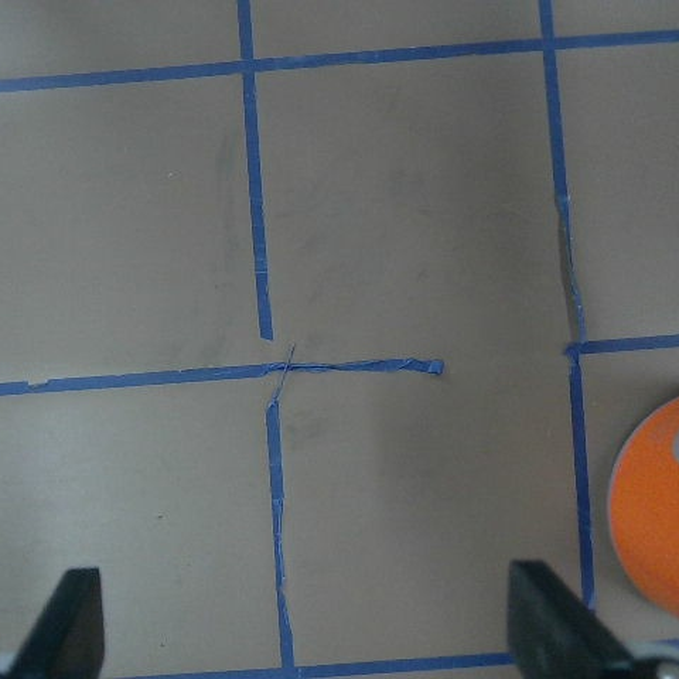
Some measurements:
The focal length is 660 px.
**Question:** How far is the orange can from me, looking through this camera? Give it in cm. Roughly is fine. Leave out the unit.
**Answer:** 45

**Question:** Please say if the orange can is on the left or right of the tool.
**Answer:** right

